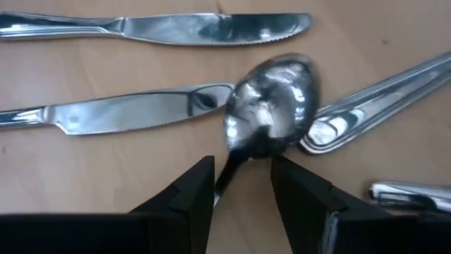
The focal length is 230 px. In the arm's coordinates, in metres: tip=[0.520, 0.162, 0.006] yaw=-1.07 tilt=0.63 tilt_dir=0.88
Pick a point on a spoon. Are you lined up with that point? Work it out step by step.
Spoon: pixel (271, 112)
Where the gripper would land if it went straight down: (247, 164)
Gap right in the picture ≈ 0.013 m
Gap up in the picture ≈ 0.021 m
Picture right, in the arm's axes = (cos(yaw), sin(yaw)) = (cos(-1.07), sin(-1.07)) = (0.480, -0.877)
Picture up, in the arm's axes = (-sin(yaw), cos(yaw)) = (0.877, 0.480)
Move = gap right · picture right + gap up · picture up = 0.013 · (0.480, -0.877) + 0.021 · (0.877, 0.480) = (0.025, -0.001) m
Target = tip + move = (0.520, 0.162) + (0.025, -0.001) = (0.545, 0.161) m
Distance to move = √(0.025² + (-0.001)²) = 0.025 m
Lined up (within 0.02 m)? 0.025 ≥ 0.02, so no
